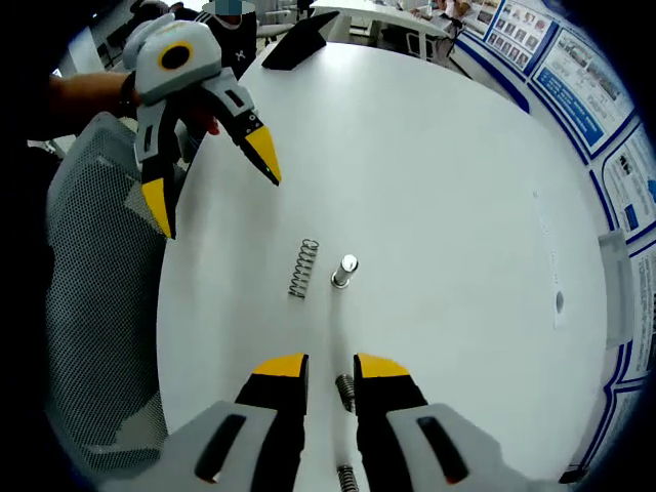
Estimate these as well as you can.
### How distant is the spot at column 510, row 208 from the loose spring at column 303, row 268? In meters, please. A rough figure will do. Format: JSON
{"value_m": 0.33}

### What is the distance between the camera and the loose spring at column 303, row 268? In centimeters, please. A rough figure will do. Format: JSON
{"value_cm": 20}

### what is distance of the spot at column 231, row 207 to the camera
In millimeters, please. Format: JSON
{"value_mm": 211}

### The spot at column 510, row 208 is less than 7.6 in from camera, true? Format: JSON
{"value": false}

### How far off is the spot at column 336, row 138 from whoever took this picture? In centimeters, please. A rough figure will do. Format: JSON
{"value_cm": 25}

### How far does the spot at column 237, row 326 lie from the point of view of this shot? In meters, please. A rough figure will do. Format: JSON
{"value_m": 0.18}

